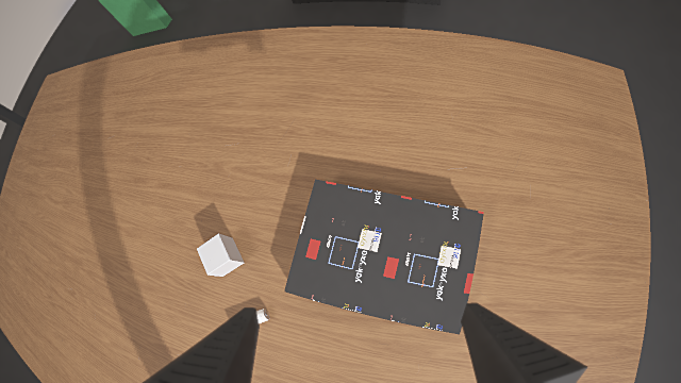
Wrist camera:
Give me the range from the camera to point x=194, y=166. No need to be exact.

About 0.42 metres

Could you check if the book seen at x=386, y=255 is closer to the camera than 0.4 metres? Yes or no?

Yes

Compute the depth of the cube seen at x=219, y=255 in camera coordinates. No need to be exact.

About 0.33 metres

Give the depth of point x=181, y=332 relative to the camera. No need to be exact.

About 0.35 metres

How far back from the lens is point x=354, y=89? No need to be exact.

About 0.40 metres

How far does point x=495, y=201 lie from the point of view of this shot? No need to be exact.

About 0.33 metres

The cube seen at x=219, y=255 from the book seen at x=386, y=255, distance? No need to be exact.

About 0.18 metres

